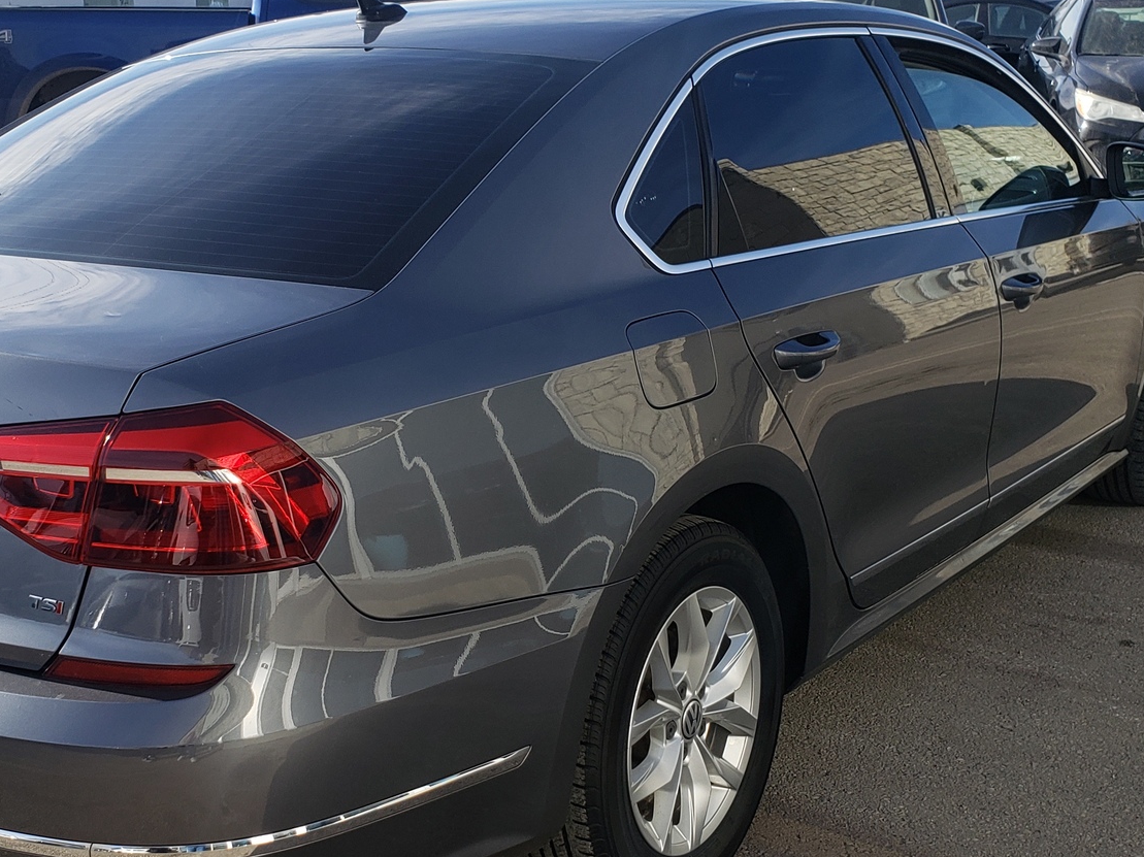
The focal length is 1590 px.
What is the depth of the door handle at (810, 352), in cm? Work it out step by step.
Endpoints: (775, 363), (840, 342)
True size ~ 11.3 cm
Apparent size = sqrt((840 - 775)**2 + (363 - 342)**2) = 68 px
Depth = focal length * true size / apparent size = 1590 * 11.3 / 68 = 264.2 cm
